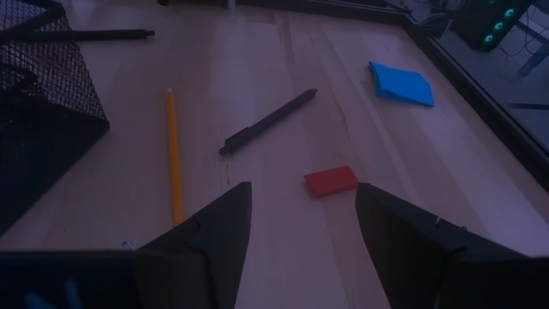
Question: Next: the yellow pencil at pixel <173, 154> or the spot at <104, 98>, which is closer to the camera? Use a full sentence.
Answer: From the camera's viewpoint, the closer of the yellow pencil at pixel <173, 154> and the spot at <104, 98> is the yellow pencil at pixel <173, 154>.

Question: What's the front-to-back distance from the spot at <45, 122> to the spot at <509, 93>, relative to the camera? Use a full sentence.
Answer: The additional distance from the camera to the spot at <509, 93>, beyond the spot at <45, 122>, is 74.4 inches.

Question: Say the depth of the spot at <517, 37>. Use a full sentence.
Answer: The distance between the lens and the spot at <517, 37> is 100.6 inches.

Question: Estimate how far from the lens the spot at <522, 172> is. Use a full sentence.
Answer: From the viewpoint of this photo, the spot at <522, 172> is 11.4 inches away.

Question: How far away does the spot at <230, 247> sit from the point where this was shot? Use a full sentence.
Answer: Relative to the camera, the spot at <230, 247> sits at a depth of 3.3 inches.

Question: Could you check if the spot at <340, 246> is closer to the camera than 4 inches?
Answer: No.

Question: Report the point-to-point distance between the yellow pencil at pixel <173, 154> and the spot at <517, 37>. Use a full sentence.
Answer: The distance from the yellow pencil at pixel <173, 154> to the spot at <517, 37> is 136.3 inches.

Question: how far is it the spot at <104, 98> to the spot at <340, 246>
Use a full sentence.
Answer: distance from the spot at <104, 98> to the spot at <340, 246> is roughly 9.6 inches

